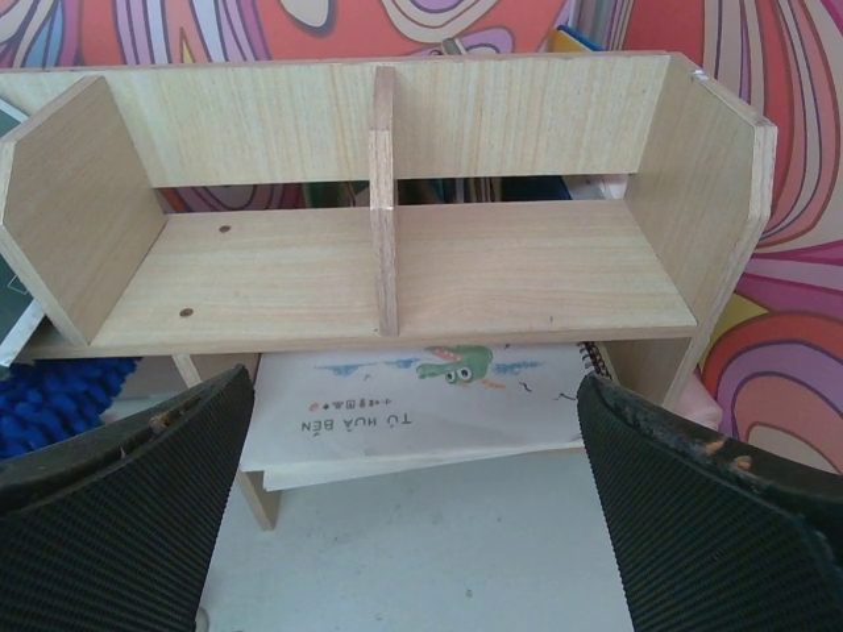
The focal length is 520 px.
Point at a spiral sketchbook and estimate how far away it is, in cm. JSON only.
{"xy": [340, 415], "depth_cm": 40.9}
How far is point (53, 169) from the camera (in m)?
0.286
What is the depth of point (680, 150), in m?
0.323
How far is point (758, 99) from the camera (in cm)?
39.8
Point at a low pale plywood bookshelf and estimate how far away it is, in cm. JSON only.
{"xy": [634, 273], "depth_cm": 34.7}
